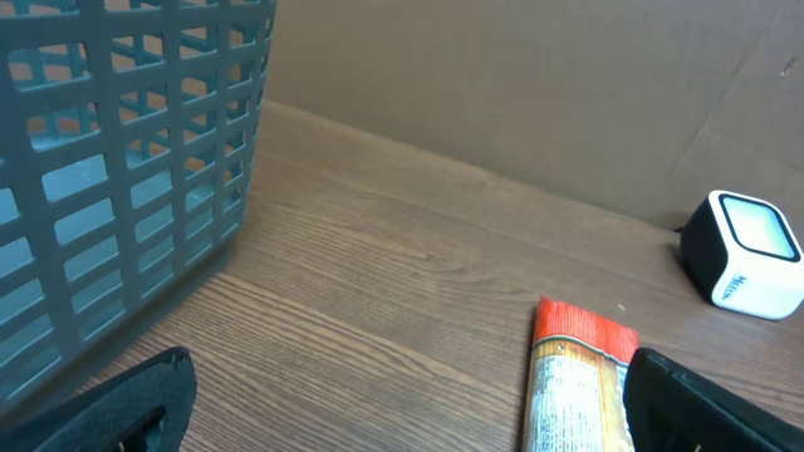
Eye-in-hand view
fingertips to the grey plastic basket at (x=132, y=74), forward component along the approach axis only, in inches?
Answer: about 4 inches
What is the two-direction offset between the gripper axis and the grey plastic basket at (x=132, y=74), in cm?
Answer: left 11 centimeters, up 6 centimeters
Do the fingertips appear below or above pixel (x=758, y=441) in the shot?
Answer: above
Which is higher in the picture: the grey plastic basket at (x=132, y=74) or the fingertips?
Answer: the grey plastic basket at (x=132, y=74)
